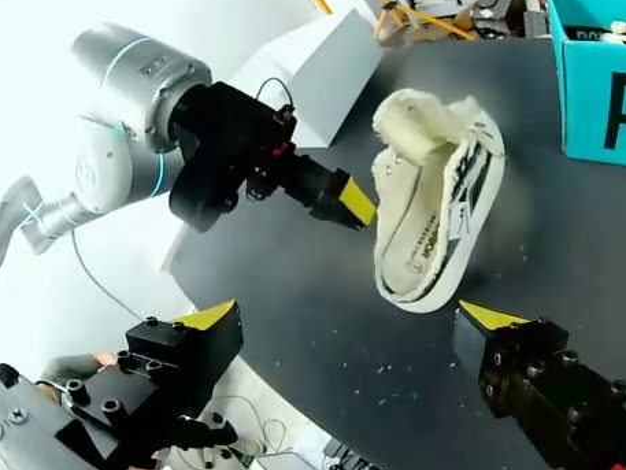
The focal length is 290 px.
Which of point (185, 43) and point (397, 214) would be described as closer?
point (397, 214)

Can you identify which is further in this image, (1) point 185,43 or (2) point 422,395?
(1) point 185,43

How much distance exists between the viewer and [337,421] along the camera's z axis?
0.905ft

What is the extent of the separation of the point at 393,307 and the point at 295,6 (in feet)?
6.89

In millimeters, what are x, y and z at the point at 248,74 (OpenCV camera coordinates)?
(-200, -456, 736)

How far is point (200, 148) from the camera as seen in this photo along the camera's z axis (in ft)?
0.64

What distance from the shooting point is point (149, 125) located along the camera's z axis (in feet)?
0.67

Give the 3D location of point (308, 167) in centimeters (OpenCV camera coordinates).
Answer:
(-0.4, -5.5, 23.4)

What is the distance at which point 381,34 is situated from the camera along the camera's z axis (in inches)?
73.02

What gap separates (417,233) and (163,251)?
1229mm

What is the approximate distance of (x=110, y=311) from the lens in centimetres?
135.9

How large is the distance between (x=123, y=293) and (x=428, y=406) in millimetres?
1707

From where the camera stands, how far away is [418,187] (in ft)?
0.96

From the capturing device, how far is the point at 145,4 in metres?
1.00

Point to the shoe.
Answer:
(437, 211)

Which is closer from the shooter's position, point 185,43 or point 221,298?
point 221,298

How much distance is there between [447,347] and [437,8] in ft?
8.25

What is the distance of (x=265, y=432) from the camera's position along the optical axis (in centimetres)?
113.1
